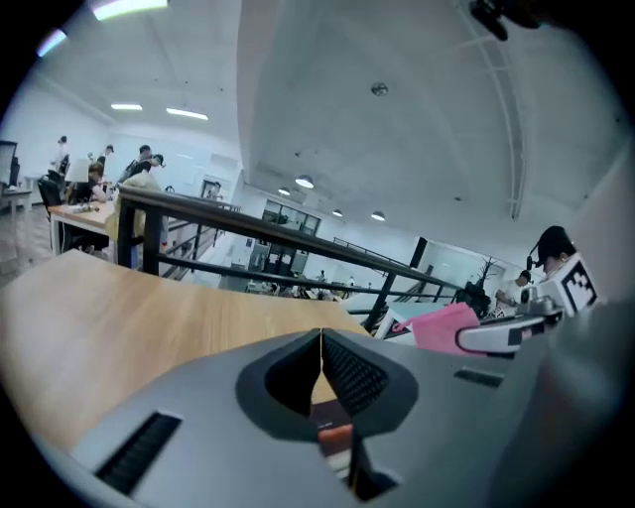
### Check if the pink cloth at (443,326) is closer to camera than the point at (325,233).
yes

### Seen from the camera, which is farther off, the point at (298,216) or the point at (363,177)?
the point at (298,216)

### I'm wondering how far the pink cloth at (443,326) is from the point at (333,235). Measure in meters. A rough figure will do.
about 7.2 meters

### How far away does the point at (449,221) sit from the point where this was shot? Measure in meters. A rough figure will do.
about 4.2 meters

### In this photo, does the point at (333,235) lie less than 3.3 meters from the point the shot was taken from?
no

